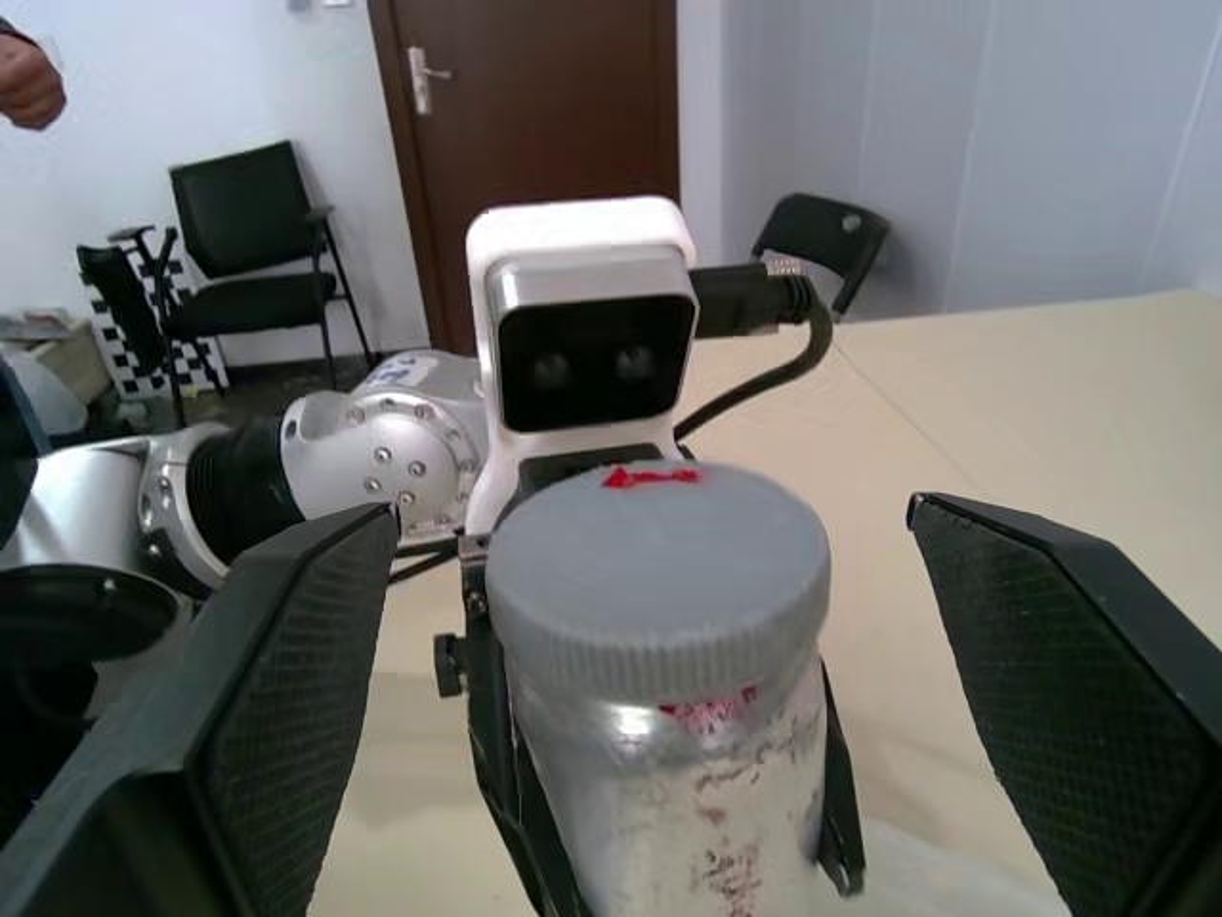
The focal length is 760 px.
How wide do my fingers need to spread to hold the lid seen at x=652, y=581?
4.3 cm.

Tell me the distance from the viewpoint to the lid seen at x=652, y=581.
9.1 cm.

